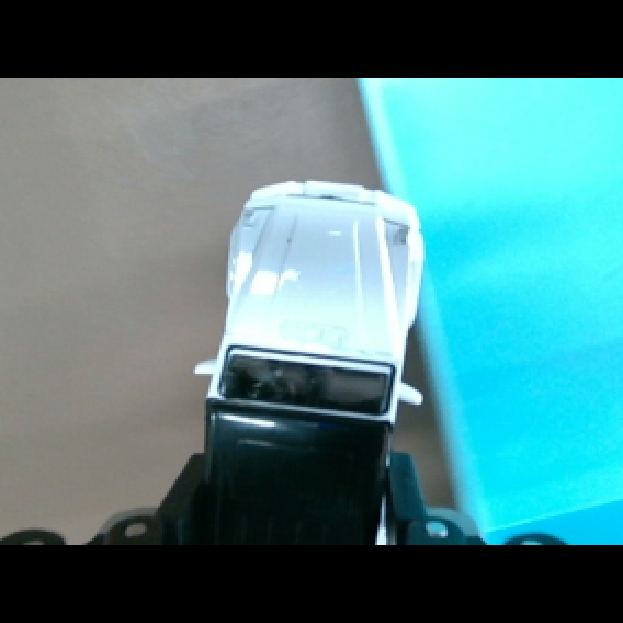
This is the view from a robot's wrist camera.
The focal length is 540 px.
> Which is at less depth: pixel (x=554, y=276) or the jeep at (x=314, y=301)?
The jeep at (x=314, y=301).
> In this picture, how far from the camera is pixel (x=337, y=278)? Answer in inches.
5 inches.
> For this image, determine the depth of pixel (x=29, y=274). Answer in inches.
12 inches.
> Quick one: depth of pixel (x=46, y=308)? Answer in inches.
12 inches.
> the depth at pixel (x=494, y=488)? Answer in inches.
13 inches.
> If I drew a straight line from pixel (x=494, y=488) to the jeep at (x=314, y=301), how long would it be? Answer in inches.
10 inches.
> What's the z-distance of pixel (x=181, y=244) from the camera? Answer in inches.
12 inches.
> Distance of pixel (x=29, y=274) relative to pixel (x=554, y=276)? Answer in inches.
12 inches.
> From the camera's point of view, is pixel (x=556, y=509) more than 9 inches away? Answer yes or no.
Yes.
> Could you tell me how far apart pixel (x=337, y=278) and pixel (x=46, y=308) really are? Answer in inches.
9 inches.
